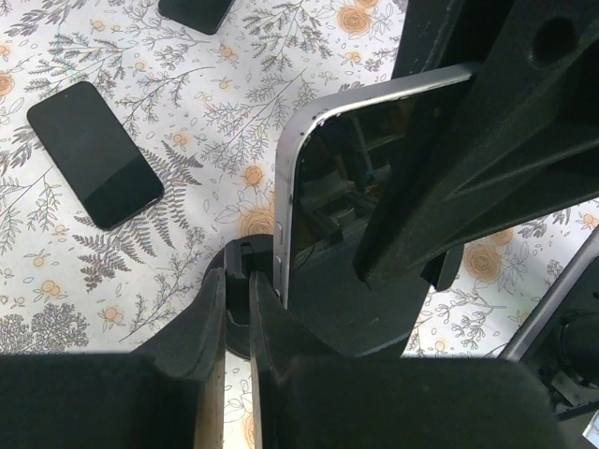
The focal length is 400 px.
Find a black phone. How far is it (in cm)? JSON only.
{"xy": [99, 159], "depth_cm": 37.8}
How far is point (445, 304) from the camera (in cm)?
37.8
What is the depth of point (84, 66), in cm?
41.3
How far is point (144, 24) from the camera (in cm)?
43.4
